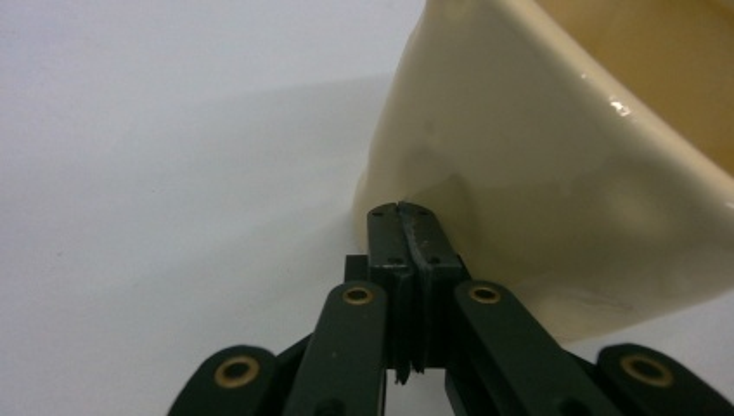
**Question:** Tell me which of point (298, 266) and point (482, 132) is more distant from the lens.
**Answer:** Point (298, 266).

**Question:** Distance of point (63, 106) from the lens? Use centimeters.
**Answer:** 16.5 cm.

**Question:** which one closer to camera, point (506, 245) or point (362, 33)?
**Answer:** Point (506, 245).

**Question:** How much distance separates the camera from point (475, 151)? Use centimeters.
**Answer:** 7.9 cm.

